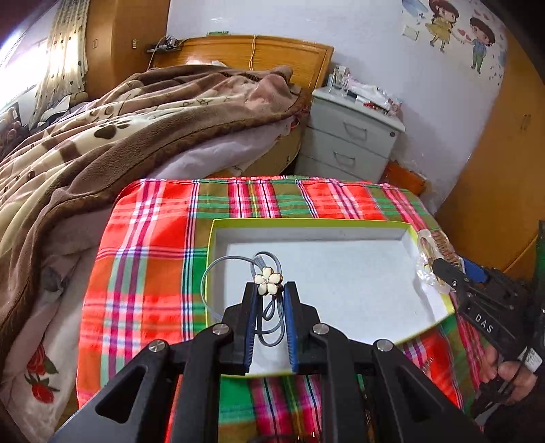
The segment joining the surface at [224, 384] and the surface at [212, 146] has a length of 45.2 cm.
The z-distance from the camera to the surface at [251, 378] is 14.4 cm.
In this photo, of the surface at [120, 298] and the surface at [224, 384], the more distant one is the surface at [120, 298].
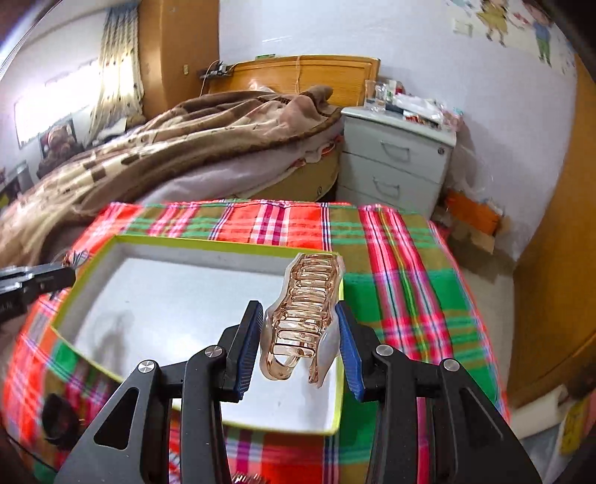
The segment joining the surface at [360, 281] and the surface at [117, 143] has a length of 123.8 cm.
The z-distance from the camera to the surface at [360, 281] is 22.2 cm.
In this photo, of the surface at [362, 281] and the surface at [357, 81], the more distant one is the surface at [357, 81].
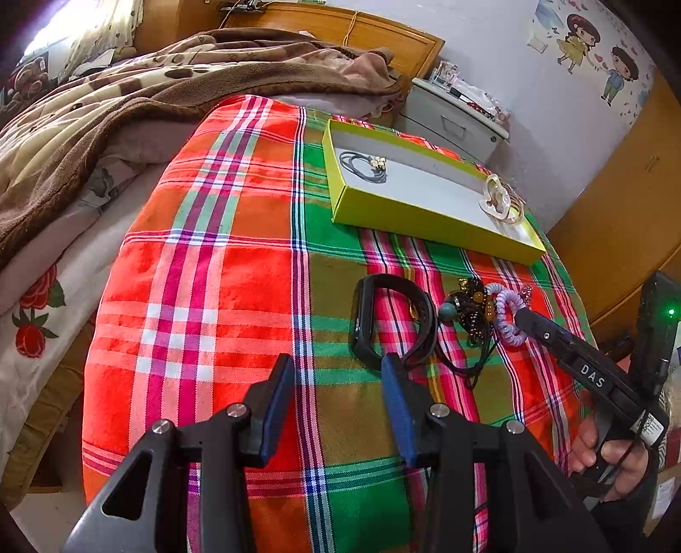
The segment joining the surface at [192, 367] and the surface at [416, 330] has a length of 13.6 cm.
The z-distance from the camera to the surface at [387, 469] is 11.1 cm.
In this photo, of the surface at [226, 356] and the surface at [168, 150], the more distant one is the surface at [168, 150].
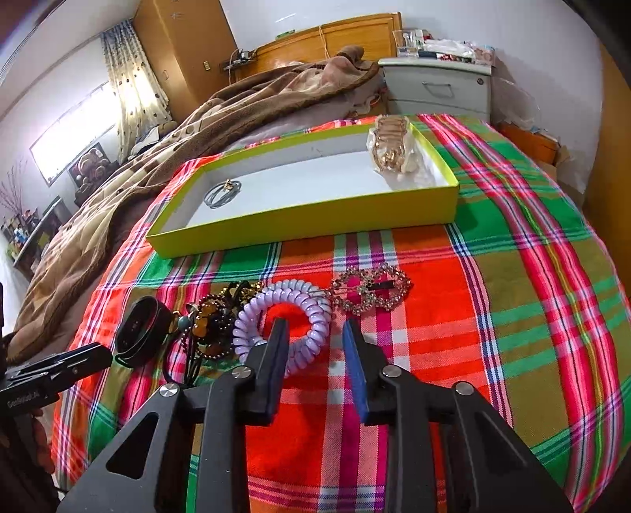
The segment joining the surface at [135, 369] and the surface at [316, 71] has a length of 116.6 cm.
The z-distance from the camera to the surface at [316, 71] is 81.9 cm.
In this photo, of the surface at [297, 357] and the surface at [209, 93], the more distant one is the surface at [209, 93].
